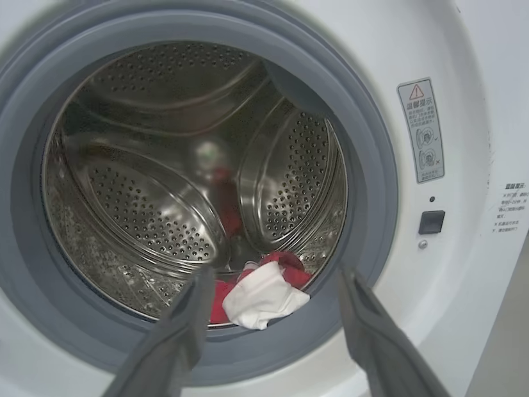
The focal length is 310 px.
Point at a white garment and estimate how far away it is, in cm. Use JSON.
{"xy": [261, 299], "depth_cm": 37.1}
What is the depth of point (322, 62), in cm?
21.3
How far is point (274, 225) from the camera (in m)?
0.607
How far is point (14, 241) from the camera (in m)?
0.228
